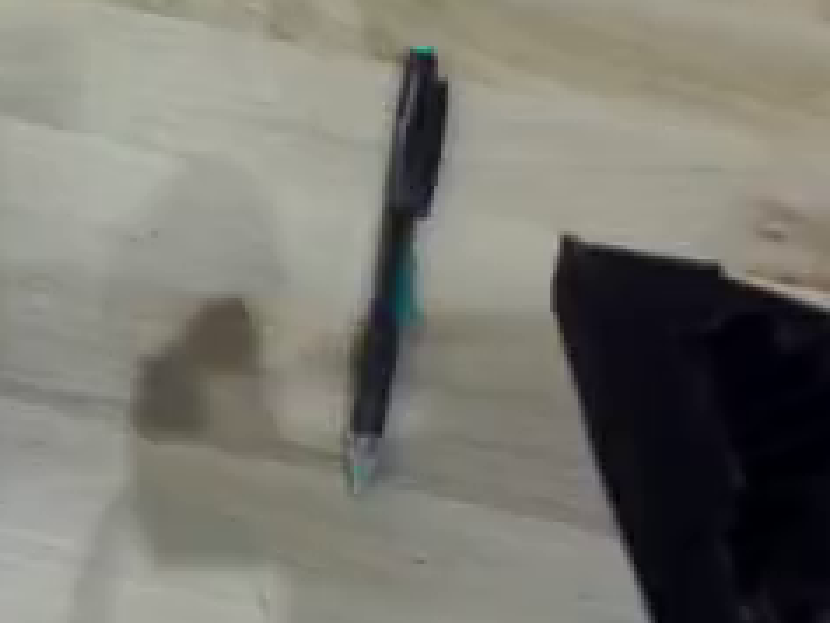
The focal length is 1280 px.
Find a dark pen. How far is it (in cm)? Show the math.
Pixel: (418, 141)
Opposite edges: (358, 492), (432, 50)
Span in the image = √((432 − 358)² + (492 − 50)²) = 448 px
Physical span ≈ 14.7 cm
Distance = focal length × physical span / span in the image = 1280 × 14.7 / 448 = 42.0 cm
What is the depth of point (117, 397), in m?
0.418
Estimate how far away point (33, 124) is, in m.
0.432
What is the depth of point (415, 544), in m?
0.409
